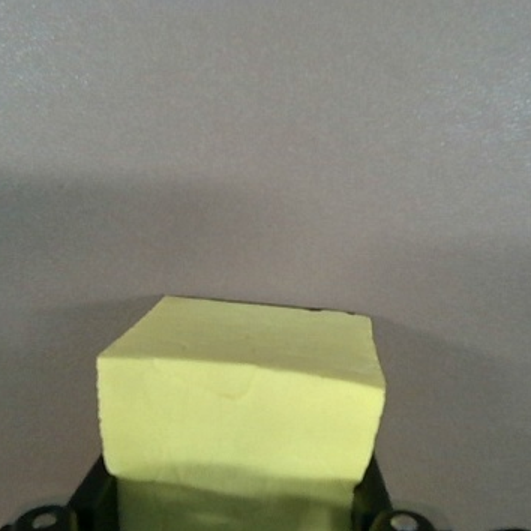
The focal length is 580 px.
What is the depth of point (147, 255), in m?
0.185
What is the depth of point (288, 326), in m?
0.159
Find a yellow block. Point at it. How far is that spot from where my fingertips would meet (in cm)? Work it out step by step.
Where the fingertips would meet: pixel (239, 487), depth ≈ 16.4 cm
Yellow block: pixel (239, 410), depth ≈ 12.5 cm
Forward = object depth - fingertip depth = 12.5 - 16.4 = -3.9 cm
Right of the fingertips ≈ 0.2 cm
Down from the fingertips ≈ -3.2 cm
Distance = √(forward² + right² + down²) = √((-3.9)² + 0.2² + (-3.2)²) = 5.0 cm
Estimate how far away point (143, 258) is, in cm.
18.6
